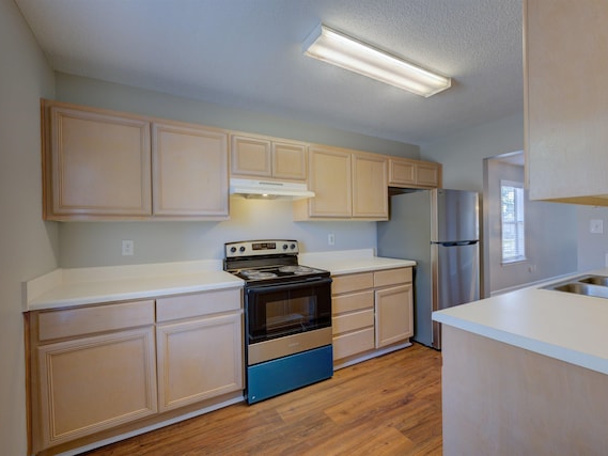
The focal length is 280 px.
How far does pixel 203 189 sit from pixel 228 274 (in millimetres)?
699

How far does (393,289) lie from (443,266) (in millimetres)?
562

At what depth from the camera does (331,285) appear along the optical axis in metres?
2.44

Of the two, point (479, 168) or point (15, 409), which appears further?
point (479, 168)

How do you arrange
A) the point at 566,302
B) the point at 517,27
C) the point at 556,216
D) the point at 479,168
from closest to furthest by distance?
the point at 566,302 → the point at 517,27 → the point at 479,168 → the point at 556,216

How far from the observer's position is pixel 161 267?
2223 mm

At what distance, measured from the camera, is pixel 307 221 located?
9.70ft

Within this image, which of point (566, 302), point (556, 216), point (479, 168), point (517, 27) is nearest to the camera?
point (566, 302)

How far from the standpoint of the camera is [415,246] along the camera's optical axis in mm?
3060

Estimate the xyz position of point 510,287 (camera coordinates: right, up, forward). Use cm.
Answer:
(305, -89, 430)

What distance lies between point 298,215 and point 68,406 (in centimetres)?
214

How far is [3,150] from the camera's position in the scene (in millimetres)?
1204

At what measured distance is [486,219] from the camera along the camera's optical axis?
11.5 ft

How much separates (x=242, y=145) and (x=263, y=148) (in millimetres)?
192

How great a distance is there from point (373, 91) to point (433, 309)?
2.16 metres

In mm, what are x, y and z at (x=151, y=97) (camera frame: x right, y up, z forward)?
(-1240, 1056, 2223)

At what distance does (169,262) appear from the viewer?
226 cm

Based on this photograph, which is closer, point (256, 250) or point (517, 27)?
point (517, 27)

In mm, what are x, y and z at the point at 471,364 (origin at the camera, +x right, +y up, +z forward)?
(629, -515, 1086)

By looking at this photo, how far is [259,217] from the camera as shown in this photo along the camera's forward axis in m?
2.71

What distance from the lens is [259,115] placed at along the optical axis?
8.92ft

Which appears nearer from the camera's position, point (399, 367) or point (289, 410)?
point (289, 410)

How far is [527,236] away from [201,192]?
503cm
